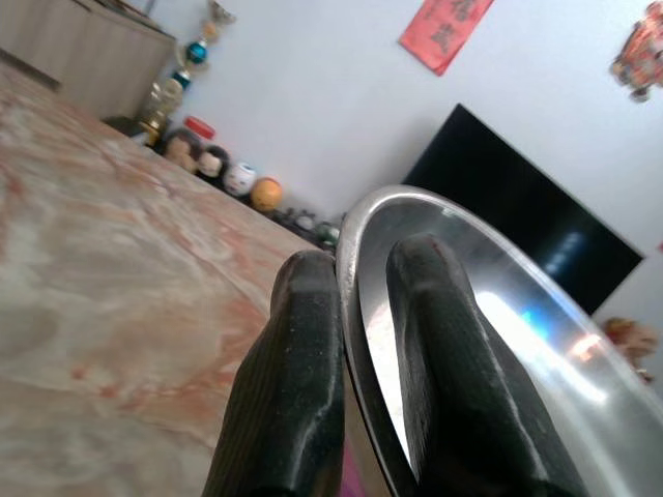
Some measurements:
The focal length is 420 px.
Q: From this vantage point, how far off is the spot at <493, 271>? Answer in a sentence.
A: The distance from the camera to the spot at <493, 271> is 21.2cm.
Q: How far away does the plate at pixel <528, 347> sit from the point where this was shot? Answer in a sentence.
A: The plate at pixel <528, 347> sits 21.4cm from the camera.
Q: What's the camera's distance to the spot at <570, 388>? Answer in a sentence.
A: The spot at <570, 388> is at a depth of 20.6cm.
